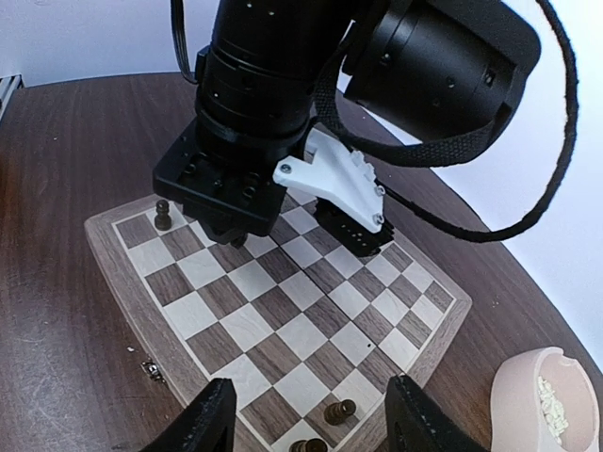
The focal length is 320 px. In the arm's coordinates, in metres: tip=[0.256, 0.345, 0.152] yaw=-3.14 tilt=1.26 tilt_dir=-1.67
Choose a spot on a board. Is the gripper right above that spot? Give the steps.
Board: at (282, 314)
Where the gripper would land: (255, 442)
Gap right in the picture ≈ 0.012 m
Gap up in the picture ≈ 0.099 m
Picture right, in the arm's axes = (cos(yaw), sin(yaw)) = (cos(-3.14), sin(-3.14)) = (-1.000, -0.002)
Picture up, in the arm's axes = (-sin(yaw), cos(yaw)) = (0.002, -1.000)
Move = gap right × picture right + gap up × picture up = 0.012 × (-1.000, -0.002) + 0.099 × (0.002, -1.000) = (-0.012, -0.099) m
New position = tip + move = (0.256, 0.345) + (-0.012, -0.099) = (0.244, 0.246) m
Length of the move = √((-0.012)² + (-0.099)²) = 0.100 m
Lined up (within 0.02 m)? 0.100 ≥ 0.02, so no
